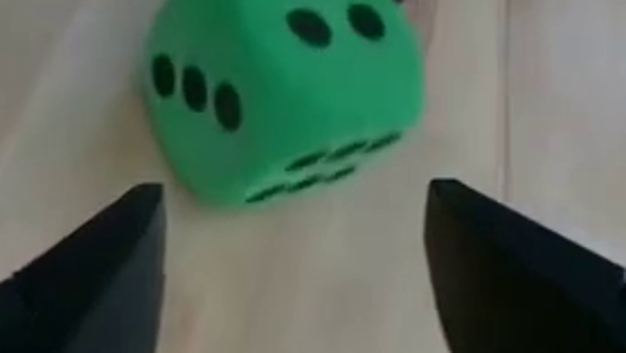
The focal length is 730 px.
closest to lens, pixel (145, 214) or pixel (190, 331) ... Pixel (145, 214).
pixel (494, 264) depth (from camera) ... 9.3 centimeters.
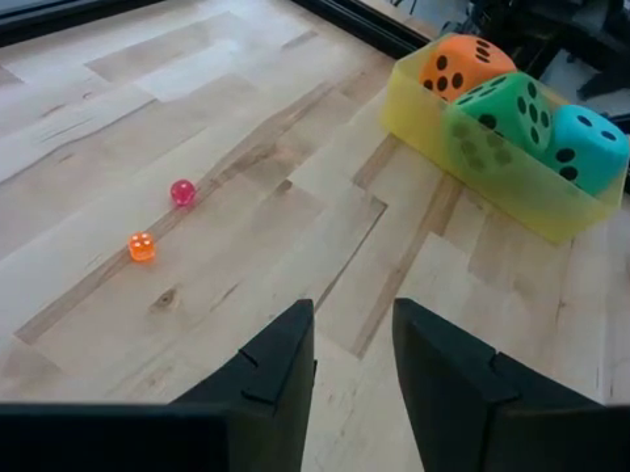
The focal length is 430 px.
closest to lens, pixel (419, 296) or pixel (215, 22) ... Pixel (419, 296).
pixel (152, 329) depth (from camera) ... 25.9 centimeters.
